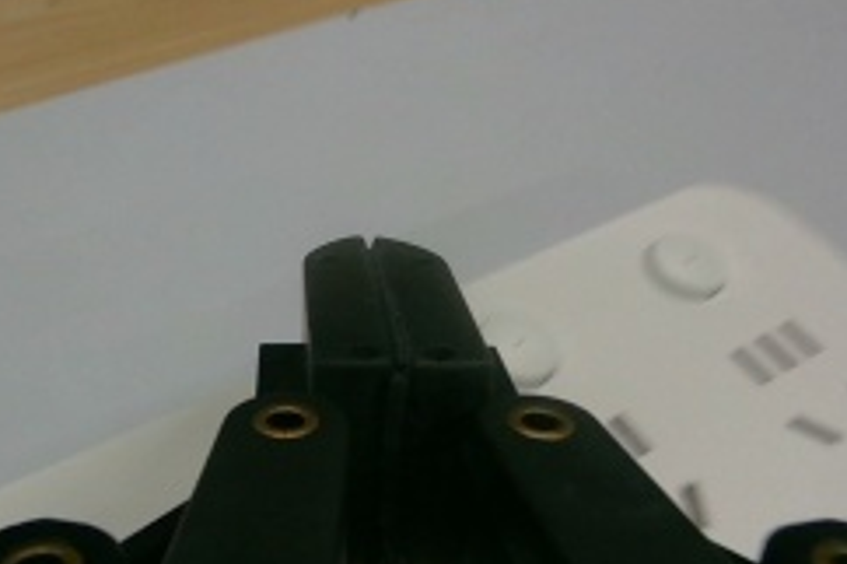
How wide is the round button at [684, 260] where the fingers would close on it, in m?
0.015

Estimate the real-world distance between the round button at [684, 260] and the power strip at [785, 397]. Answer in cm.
3.2

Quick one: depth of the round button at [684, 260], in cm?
14.8

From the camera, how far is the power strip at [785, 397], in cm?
13.2

